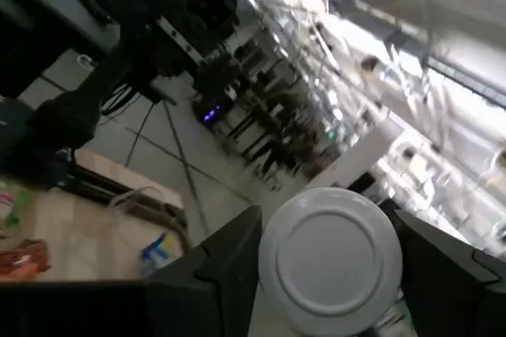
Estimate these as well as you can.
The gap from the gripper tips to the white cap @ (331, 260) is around 2.3 centimetres.
